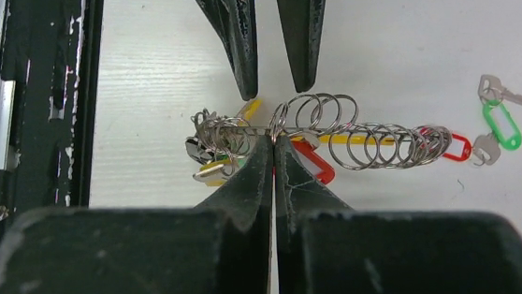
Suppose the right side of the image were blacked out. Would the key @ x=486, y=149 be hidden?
yes
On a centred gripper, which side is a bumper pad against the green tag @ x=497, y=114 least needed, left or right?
left
